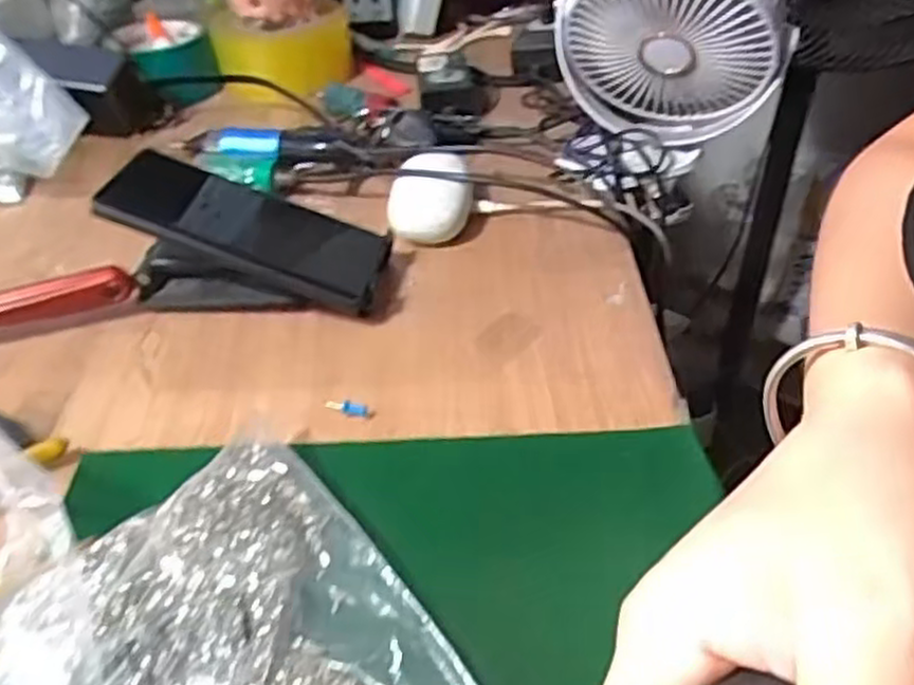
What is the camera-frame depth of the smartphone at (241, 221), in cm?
49.5
